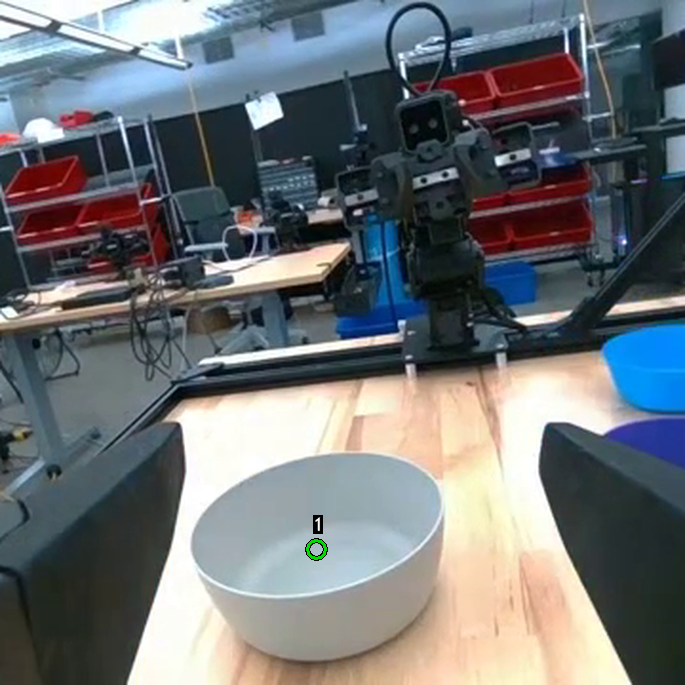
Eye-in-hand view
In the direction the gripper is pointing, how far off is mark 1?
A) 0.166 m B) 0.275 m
B
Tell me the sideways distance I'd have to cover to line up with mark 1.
left 0.007 m
